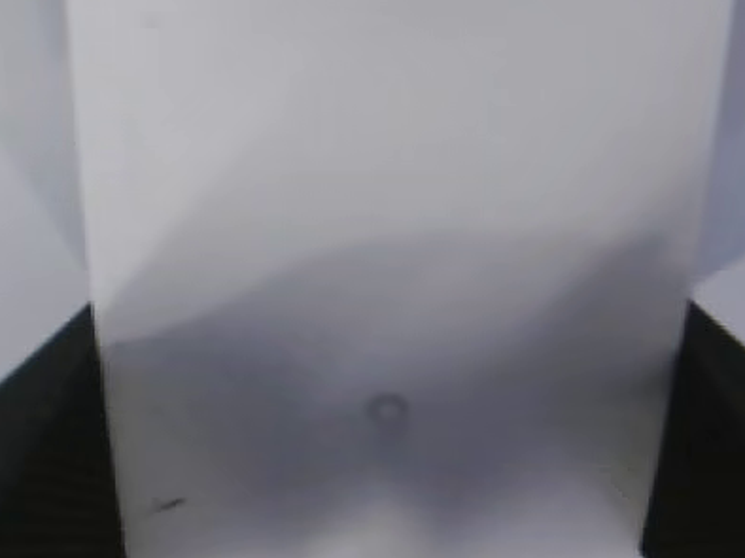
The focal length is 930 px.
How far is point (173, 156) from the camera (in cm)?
8.9
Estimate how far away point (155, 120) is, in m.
0.09
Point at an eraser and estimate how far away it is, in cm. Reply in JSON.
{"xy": [398, 199], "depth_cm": 9.1}
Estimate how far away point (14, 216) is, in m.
0.13
